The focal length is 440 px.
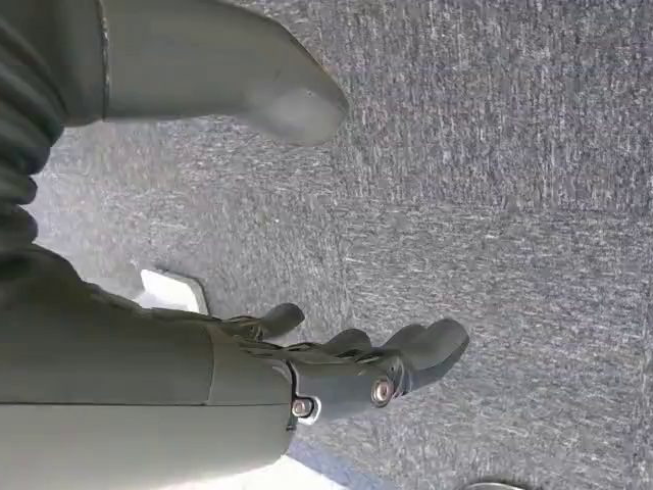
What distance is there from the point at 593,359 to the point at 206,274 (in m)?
0.959

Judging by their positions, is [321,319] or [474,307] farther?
[321,319]

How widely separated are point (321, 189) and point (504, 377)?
18.90 inches

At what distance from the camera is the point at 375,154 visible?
0.754m

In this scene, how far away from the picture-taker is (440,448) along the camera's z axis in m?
0.938

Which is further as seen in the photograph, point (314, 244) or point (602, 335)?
point (314, 244)

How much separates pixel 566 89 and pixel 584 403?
487mm

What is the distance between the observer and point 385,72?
68.7 cm

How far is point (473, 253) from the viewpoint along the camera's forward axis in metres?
0.706

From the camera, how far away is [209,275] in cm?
124.4

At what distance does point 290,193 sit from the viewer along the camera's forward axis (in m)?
0.919

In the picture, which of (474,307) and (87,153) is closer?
(474,307)

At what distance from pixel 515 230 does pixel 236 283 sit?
2.484 ft

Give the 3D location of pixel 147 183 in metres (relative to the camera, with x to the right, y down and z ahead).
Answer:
(-0.499, -0.172, 1.254)

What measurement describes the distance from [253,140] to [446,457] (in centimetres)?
79.4

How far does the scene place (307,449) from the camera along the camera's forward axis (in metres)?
1.303

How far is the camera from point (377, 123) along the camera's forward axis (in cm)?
72.8

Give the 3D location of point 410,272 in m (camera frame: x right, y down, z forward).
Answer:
(0.154, 0.050, 0.802)

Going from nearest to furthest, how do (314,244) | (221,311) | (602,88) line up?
(602,88), (314,244), (221,311)

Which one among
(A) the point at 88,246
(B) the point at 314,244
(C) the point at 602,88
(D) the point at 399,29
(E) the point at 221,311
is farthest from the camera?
(A) the point at 88,246

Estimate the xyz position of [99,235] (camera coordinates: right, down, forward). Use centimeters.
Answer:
(-80.5, -3.4, 160.0)

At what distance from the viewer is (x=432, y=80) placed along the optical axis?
64.1cm

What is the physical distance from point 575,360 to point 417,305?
27.6 cm
